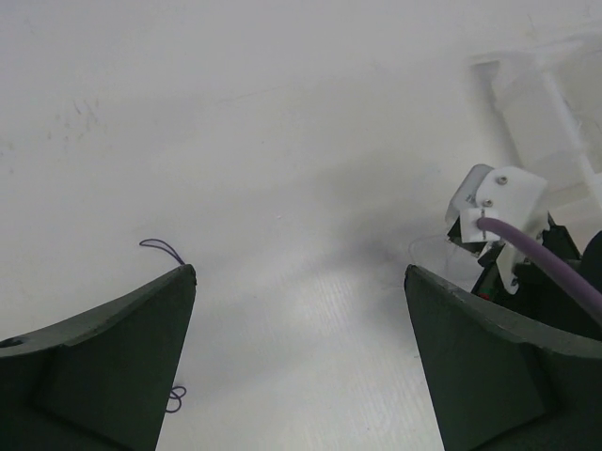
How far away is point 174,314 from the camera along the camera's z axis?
125 millimetres

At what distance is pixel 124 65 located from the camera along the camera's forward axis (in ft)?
1.255

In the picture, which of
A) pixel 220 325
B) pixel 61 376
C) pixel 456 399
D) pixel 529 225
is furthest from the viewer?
pixel 220 325

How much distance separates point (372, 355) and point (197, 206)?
8.95 inches

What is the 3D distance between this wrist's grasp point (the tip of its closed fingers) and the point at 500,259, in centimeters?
15.9

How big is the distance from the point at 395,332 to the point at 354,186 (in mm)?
155

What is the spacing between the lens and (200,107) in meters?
0.385

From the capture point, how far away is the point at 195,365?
338 mm

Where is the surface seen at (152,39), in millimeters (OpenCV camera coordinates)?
(-162, -205, 392)

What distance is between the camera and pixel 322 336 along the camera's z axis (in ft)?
1.175

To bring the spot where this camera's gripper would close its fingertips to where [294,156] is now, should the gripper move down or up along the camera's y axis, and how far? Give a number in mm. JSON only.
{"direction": "up", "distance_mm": 96}

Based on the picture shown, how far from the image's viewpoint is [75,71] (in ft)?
1.228

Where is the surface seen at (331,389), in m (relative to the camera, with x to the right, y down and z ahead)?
(0.027, 0.151, 0.350)

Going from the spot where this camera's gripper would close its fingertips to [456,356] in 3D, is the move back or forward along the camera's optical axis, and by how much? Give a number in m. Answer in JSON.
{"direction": "back", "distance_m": 0.049}

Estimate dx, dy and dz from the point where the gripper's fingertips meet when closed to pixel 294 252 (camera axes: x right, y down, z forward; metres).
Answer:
(-0.007, 0.004, 0.220)

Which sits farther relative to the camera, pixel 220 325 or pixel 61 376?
pixel 220 325

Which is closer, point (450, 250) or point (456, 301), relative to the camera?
point (456, 301)

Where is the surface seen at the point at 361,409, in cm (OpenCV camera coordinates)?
(5.6, 17.0, 35.1)

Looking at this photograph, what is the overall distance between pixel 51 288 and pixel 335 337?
0.268 metres

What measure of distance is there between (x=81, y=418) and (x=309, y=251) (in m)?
0.304

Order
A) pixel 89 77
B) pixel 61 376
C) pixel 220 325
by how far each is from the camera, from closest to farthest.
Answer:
pixel 61 376 < pixel 220 325 < pixel 89 77

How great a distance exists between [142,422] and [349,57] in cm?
41.7

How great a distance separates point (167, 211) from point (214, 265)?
0.230 feet

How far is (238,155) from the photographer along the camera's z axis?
1.248 ft

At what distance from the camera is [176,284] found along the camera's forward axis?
4.98 inches

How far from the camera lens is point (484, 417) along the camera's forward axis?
0.085m

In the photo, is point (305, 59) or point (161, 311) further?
point (305, 59)
